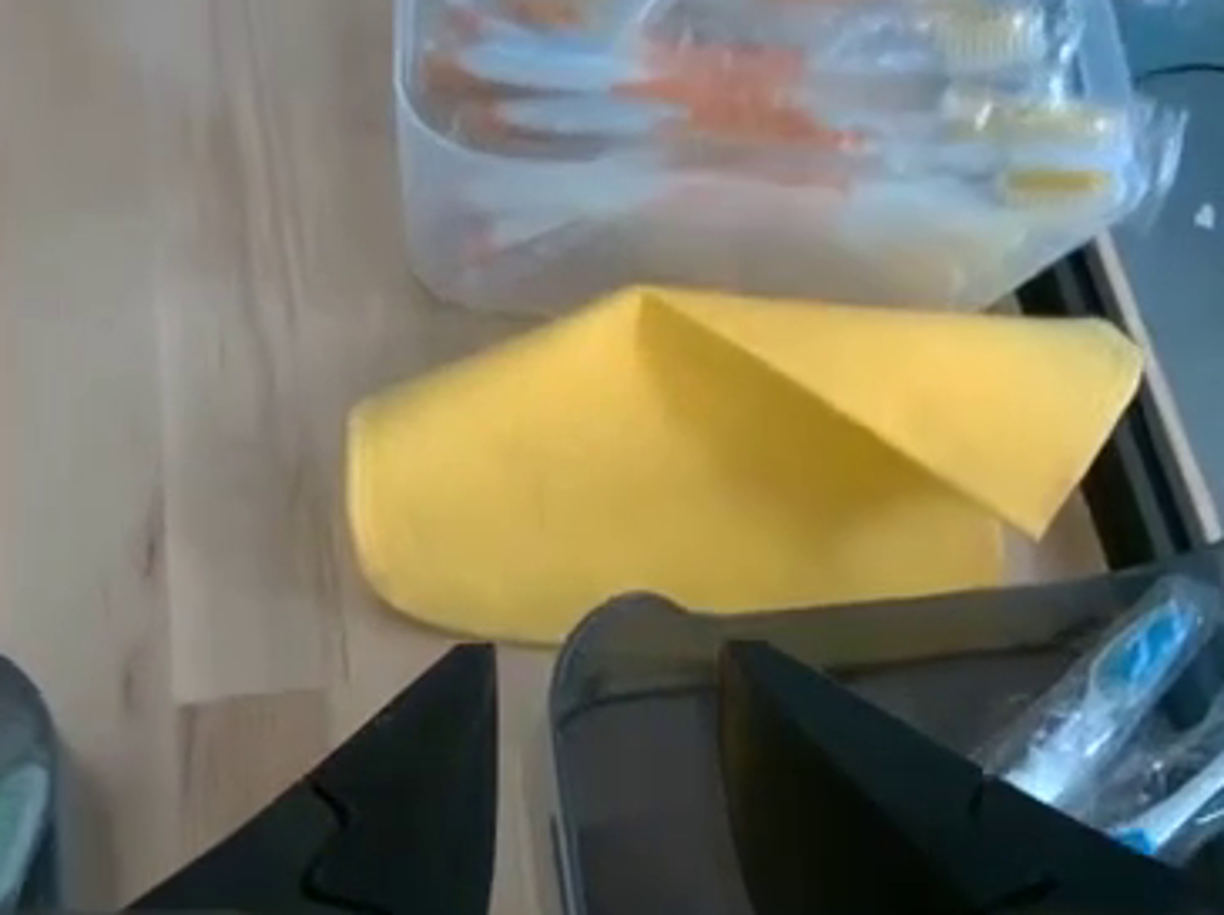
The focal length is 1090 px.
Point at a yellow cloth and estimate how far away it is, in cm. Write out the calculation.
Location: (736, 454)
Edges: (351, 496), (1129, 396)
Apparent span = √((1129 - 351)² + (496 - 396)²) = 784 px
True span ≈ 21.0 cm
Distance from the camera = focal length · true span / apparent span = 1090 · 21.0 / 784 = 29.2 cm
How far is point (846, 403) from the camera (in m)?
0.29
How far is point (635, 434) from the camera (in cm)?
30.0
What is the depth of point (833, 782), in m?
0.07
